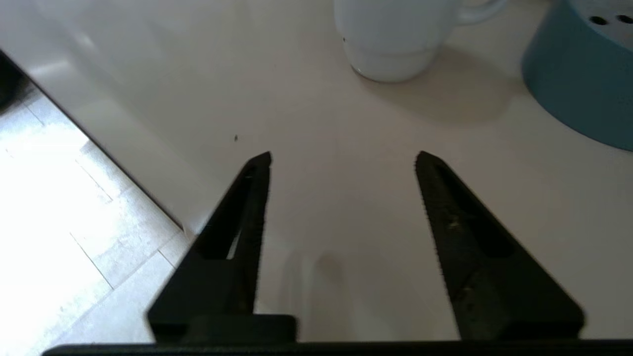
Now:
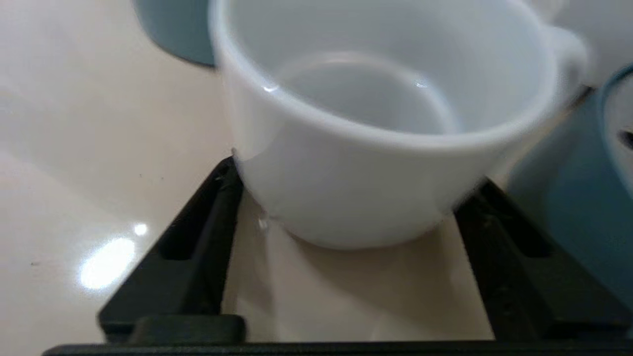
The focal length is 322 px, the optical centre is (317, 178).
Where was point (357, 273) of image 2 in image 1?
[421, 86]
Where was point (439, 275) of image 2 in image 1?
[470, 89]
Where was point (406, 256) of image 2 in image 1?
[451, 81]
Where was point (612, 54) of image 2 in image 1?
out of view
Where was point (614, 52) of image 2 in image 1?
out of view
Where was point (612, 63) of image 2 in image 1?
out of view
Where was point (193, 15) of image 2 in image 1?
out of view
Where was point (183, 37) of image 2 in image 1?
out of view
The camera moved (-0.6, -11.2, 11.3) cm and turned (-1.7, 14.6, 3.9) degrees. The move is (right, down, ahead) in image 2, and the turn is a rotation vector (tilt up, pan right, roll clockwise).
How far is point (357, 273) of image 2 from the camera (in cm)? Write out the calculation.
Match in image 1: (421, 86)
Lens distortion: small
Without the rotation = (421, 86) rotated by (1.7, -14.6, -3.9) degrees = (330, 76)
Shift in y = 76 - 273 = -197 px
Pixels from centre = 76 - 178 = -102 px
Depth = (focal length * move down - pixels from centre * move ahead) / shift = (322 * (-11.2) - (-102) * 11.3) / (-197) = (-3606.4 - (-1152.6)) / (-197) = -2453.8 / (-197) = 12.5 cm
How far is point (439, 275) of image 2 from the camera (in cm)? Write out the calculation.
Match in image 1: (470, 89)
Lens distortion: small
Without the rotation = (470, 89) rotated by (1.7, -14.6, -3.9) degrees = (373, 79)
Shift in y = 79 - 275 = -196 px
Pixels from centre = 79 - 178 = -99 px
Depth = (focal length * move down - pixels from centre * move ahead) / shift = (322 * (-11.2) - (-99) * 11.3) / (-196) = (-3606.4 - (-1118.7)) / (-196) = -2487.7 / (-196) = 12.7 cm
